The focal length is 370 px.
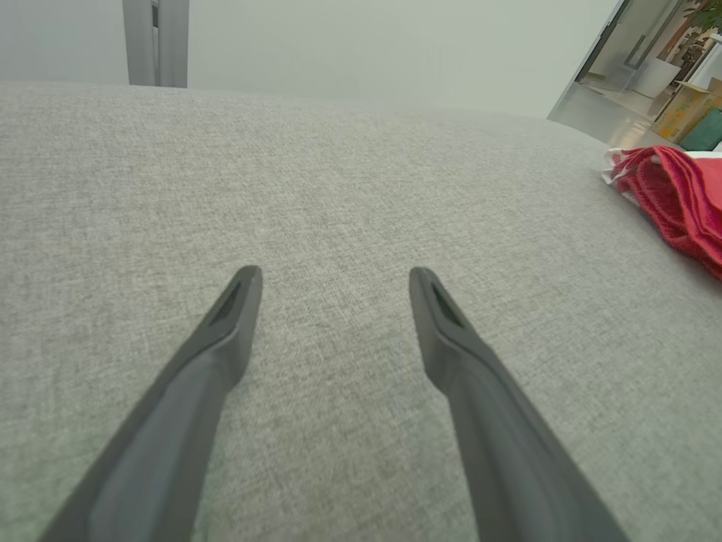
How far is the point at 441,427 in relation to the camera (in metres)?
0.104

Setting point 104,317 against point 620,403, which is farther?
point 620,403

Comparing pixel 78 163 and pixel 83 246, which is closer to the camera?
pixel 83 246

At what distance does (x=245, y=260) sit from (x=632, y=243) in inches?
9.52

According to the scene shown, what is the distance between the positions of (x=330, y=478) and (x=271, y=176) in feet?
0.420

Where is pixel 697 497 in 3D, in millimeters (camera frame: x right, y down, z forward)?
(105, 71, 119)

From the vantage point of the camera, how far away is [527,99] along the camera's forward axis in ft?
3.039

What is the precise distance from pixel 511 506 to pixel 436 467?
0.044 m

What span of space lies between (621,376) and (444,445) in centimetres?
8.7

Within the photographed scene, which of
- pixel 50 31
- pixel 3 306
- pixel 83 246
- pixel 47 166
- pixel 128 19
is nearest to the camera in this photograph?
pixel 3 306

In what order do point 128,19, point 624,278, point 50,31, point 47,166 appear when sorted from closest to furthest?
point 47,166 < point 624,278 < point 50,31 < point 128,19

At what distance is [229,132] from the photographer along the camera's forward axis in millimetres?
189

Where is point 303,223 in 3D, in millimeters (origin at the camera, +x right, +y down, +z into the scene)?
(-23, -19, 147)

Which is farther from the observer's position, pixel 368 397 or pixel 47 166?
pixel 47 166

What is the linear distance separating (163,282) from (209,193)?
2.04 inches

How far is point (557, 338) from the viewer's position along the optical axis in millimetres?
148

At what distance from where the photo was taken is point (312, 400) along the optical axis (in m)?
0.097

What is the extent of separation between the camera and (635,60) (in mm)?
3517

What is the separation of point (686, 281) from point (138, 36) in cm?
59.1

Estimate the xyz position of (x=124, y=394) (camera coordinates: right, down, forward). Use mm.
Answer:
(-56, 29, 81)

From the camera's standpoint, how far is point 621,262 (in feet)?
0.704

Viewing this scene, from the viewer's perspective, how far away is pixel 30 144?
0.134 metres

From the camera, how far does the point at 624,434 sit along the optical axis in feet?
0.412
